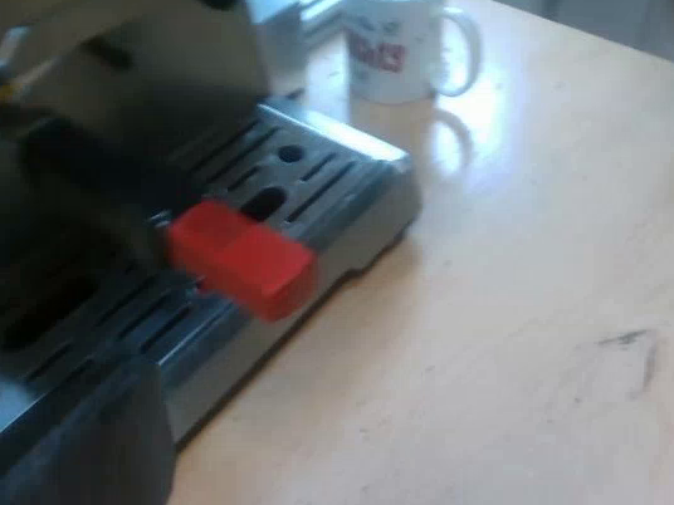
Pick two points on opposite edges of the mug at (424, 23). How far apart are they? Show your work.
True size ≈ 9.7 cm
Edge pixels: (346, 31), (470, 20)
Size in pixels = √((470 - 346)² + (31 - 20)²) = 124 px
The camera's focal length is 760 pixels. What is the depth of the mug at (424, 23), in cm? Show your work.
Distance from the camera = focal length · true size / size in pixels = 760 · 9.7 / 124 = 59.5 cm
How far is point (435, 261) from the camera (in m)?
0.50
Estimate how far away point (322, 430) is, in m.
0.41
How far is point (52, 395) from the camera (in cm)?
35.7
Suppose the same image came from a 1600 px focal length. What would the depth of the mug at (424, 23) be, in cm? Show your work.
Distance from the camera = focal length · true size / size in pixels = 1600 · 9.7 / 124 = 125.2 cm
